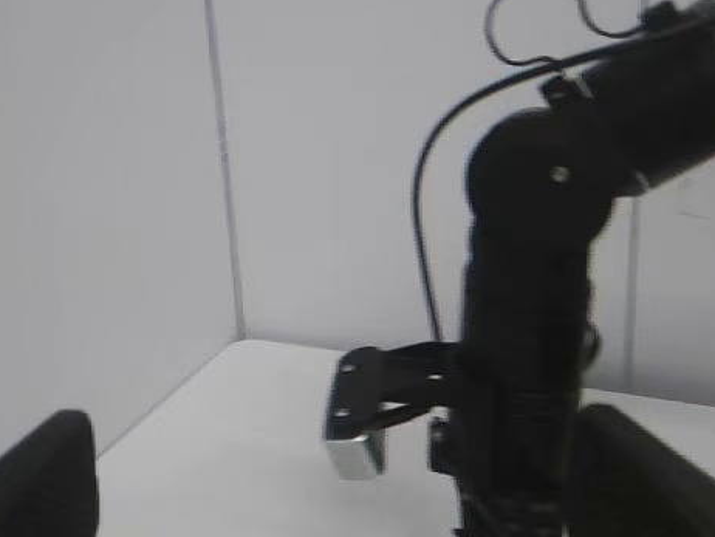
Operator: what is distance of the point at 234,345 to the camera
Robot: 78.1 cm
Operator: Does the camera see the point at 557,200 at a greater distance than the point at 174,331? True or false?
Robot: false
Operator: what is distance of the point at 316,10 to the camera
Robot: 70.3 cm
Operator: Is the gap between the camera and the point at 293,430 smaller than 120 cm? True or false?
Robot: true
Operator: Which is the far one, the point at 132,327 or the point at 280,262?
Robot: the point at 280,262
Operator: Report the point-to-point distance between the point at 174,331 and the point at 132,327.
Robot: 6.4 cm
